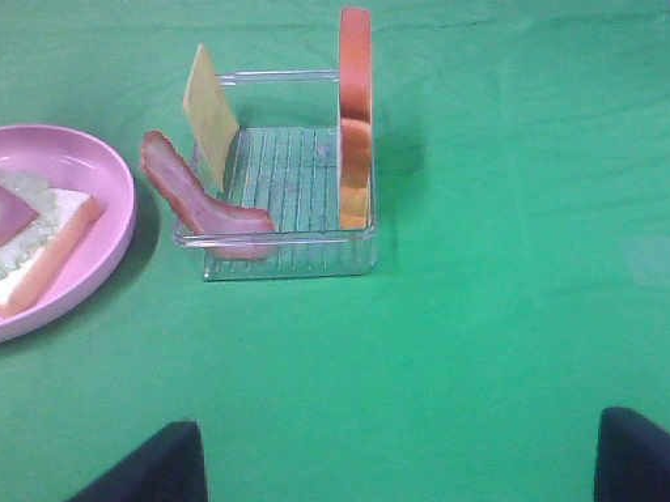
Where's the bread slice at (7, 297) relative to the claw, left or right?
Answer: left
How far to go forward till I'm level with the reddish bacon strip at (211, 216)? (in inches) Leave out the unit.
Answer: 13.3
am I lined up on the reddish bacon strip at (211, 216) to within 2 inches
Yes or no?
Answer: No
